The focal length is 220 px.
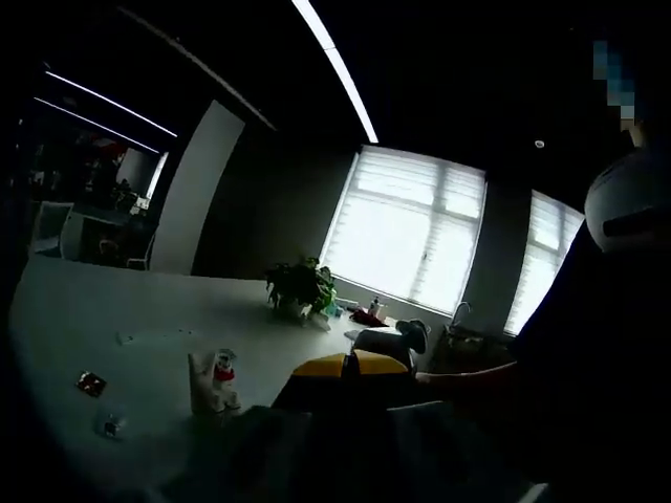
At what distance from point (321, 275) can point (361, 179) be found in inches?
76.97

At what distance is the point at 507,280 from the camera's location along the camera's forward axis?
194.5 cm

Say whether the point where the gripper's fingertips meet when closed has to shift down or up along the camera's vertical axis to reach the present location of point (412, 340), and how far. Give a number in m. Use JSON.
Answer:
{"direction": "down", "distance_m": 0.054}

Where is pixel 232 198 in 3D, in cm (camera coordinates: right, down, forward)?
(-185.3, -91.8, 343.3)

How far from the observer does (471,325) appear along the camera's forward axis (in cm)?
203.4

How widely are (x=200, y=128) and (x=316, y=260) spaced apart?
2.495 m

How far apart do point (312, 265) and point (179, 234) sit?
229.3 cm

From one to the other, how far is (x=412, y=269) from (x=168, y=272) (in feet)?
10.283

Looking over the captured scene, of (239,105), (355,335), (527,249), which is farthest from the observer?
(239,105)

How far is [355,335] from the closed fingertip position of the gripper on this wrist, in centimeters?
115.1

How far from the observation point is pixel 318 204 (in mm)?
2842

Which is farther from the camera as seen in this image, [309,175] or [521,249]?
[309,175]

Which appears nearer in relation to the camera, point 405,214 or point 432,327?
point 432,327

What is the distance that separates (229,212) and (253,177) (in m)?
0.719

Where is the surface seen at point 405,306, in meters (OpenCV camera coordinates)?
(0.735, 0.614, 2.359)

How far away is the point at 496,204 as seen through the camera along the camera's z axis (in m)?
2.090

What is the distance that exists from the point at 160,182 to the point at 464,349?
410.5 centimetres

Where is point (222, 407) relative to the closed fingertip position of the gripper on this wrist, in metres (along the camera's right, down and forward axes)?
(-0.198, 0.217, 0.147)

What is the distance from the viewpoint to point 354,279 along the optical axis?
2.649m

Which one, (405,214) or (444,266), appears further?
(405,214)

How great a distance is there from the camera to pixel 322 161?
2929 mm

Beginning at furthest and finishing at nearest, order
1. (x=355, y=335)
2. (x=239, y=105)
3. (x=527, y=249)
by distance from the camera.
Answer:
(x=239, y=105)
(x=527, y=249)
(x=355, y=335)

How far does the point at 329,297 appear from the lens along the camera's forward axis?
125.2cm

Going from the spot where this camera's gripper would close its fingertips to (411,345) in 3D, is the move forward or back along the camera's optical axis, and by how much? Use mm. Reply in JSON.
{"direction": "forward", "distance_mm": 110}

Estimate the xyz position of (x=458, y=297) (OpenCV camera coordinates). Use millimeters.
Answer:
(1320, 503, 2169)

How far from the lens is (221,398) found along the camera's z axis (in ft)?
0.900

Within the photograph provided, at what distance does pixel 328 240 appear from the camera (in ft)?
9.163
